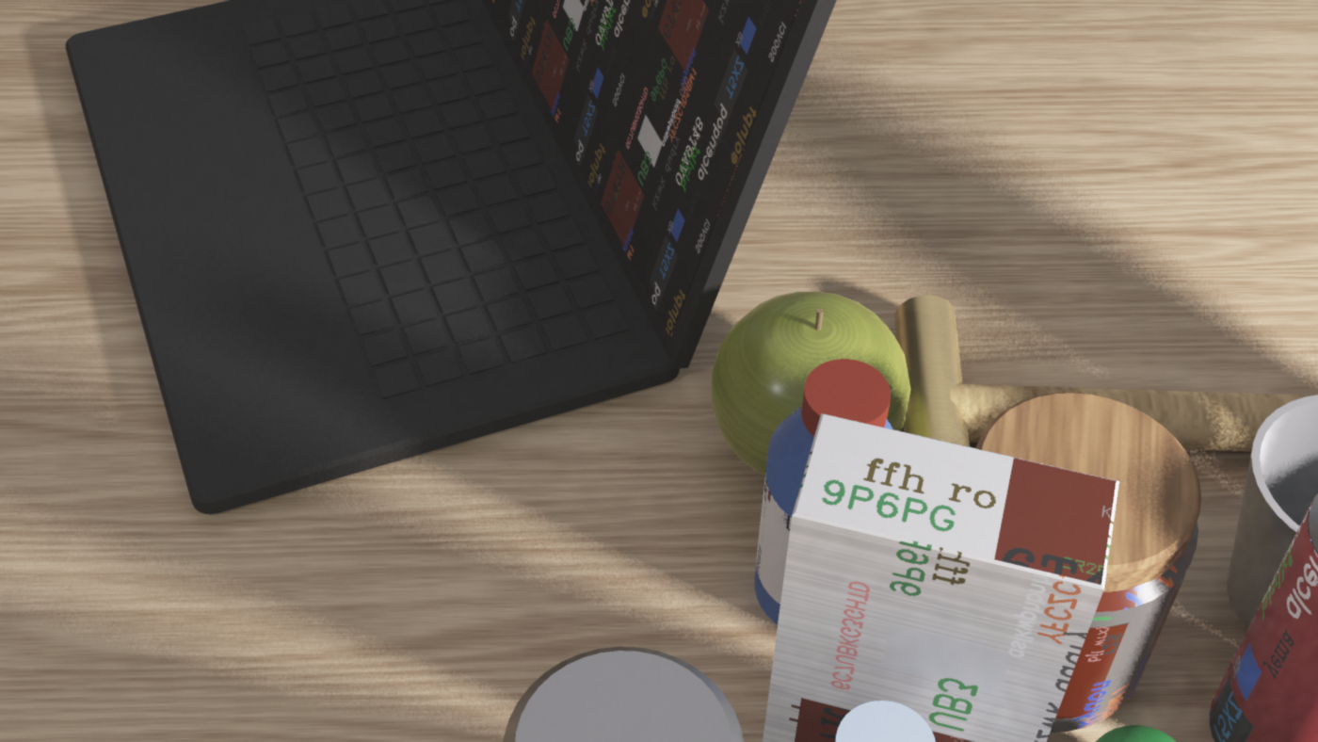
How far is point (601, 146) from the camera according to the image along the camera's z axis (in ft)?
2.659

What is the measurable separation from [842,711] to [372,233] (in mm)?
342

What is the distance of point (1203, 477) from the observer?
2.451 ft

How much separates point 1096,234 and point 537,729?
16.63 inches

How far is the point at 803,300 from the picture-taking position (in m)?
0.710

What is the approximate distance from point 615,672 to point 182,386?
0.287 meters

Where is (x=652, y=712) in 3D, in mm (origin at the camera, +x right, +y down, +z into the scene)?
(-2, 105, 546)

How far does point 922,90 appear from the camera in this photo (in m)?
0.904

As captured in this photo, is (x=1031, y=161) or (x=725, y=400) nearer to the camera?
(x=725, y=400)

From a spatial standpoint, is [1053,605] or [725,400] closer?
[1053,605]

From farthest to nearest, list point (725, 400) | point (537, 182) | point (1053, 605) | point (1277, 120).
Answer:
point (1277, 120) → point (537, 182) → point (725, 400) → point (1053, 605)

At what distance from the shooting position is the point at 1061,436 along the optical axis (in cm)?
62.1

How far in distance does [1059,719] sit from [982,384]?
0.508ft

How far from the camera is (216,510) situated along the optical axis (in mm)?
721

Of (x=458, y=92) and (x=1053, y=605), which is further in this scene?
(x=458, y=92)

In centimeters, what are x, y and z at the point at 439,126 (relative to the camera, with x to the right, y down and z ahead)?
(-10.6, -11.8, 86.0)

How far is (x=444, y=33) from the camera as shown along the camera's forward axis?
90.6 centimetres

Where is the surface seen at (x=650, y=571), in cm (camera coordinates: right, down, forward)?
(-0.4, 8.0, 71.1)

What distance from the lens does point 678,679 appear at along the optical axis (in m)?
0.553

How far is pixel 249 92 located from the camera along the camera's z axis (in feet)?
2.872

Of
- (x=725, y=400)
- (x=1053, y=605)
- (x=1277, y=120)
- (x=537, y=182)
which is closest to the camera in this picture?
(x=1053, y=605)

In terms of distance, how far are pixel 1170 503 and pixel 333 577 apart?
32.2 centimetres

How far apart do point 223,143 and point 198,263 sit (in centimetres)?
7.9
